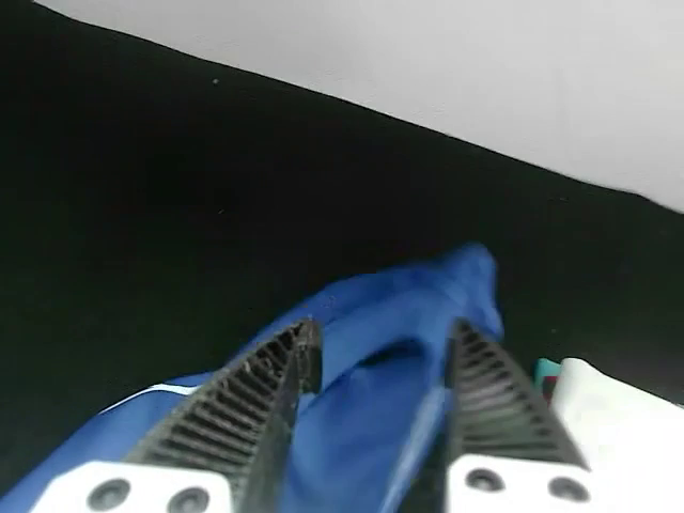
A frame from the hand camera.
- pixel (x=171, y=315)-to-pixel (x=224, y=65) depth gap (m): 0.069
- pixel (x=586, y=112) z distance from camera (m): 0.313
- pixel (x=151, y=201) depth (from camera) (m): 0.285
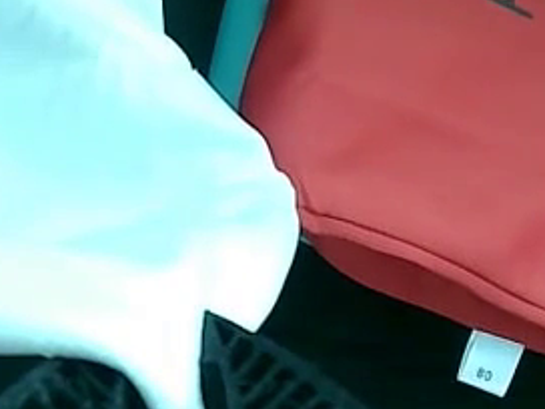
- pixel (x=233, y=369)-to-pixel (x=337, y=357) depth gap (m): 0.155
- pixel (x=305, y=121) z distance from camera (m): 0.231
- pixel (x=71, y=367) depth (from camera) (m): 0.116
